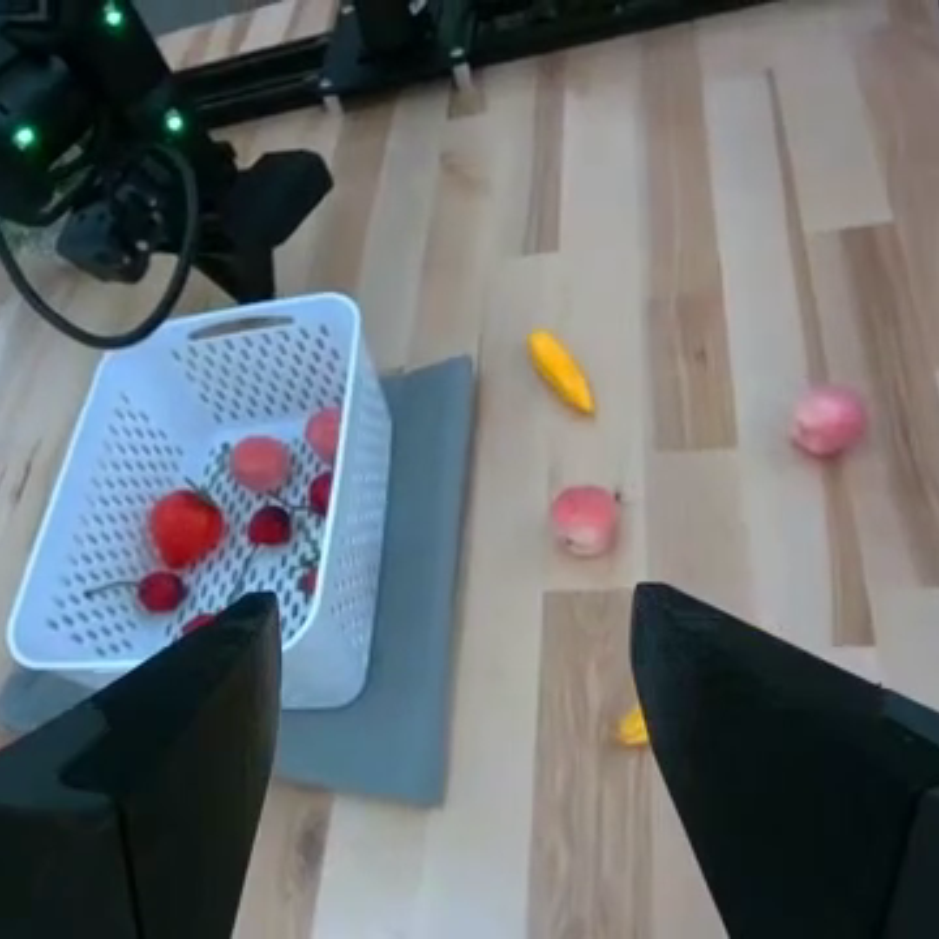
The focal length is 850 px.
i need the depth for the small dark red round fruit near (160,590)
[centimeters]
The depth is 43.9 cm.
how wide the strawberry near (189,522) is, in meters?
Around 0.037 m across.
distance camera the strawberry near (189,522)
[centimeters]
About 44.3 cm from the camera.
